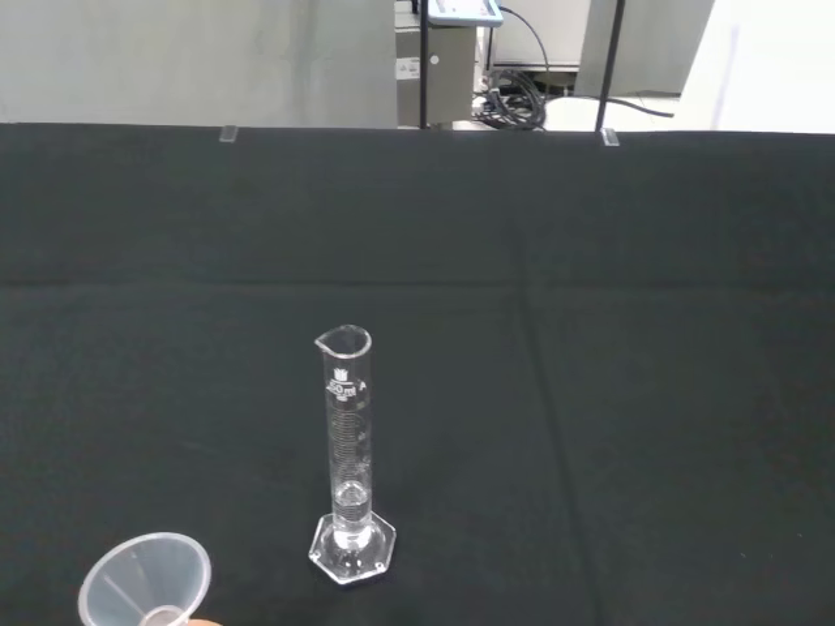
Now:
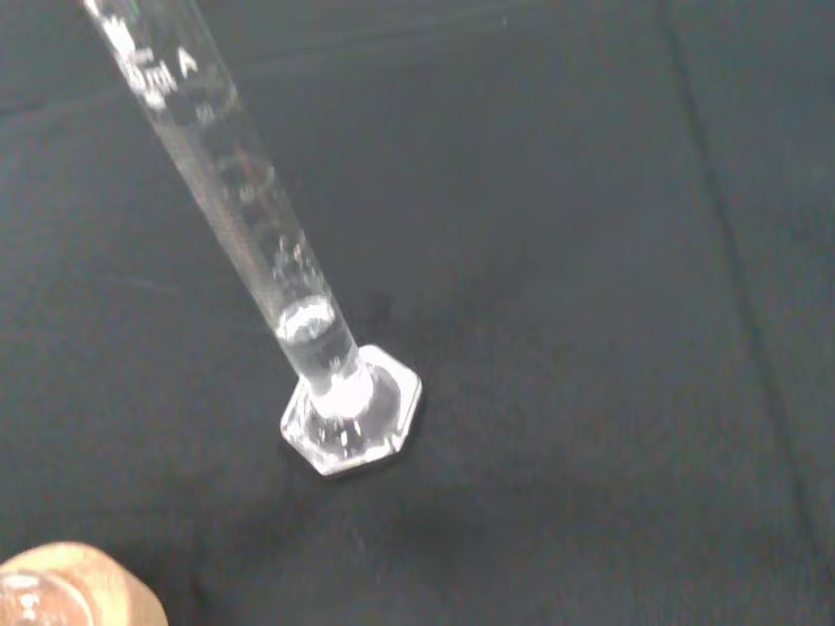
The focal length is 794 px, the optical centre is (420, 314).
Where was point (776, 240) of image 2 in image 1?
[588, 470]
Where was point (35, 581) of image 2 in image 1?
out of view
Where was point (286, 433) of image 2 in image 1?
[312, 557]
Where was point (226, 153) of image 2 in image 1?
[361, 420]
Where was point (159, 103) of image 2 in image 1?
[344, 400]
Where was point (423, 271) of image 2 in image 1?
[390, 458]
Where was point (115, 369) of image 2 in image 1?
[184, 500]
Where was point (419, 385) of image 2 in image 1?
[394, 534]
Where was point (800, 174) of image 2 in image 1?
[601, 431]
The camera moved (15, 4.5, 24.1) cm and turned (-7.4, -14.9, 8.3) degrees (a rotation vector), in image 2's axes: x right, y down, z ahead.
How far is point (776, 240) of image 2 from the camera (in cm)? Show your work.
Match in image 1: (588, 470)
Lens distortion: small
With the camera's turn undone = (588, 470) rotated by (7.4, 14.9, -8.3) degrees = (833, 332)
Parallax in y = 332 - 240 = 92 px
Pixels from centre = 332 - 314 = 18 px
Depth = (focal length * move down - pixels from centre * move ahead) / parallax = (794 * 4.5 - 18 * 24.1) / 92 = (3573 - 433.8) / 92 = 3139.2 / 92 = 34.1 cm
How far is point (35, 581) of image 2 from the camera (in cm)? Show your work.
Match in image 1: out of view, so can't triangulate
Depth by eye: about 27.5 cm
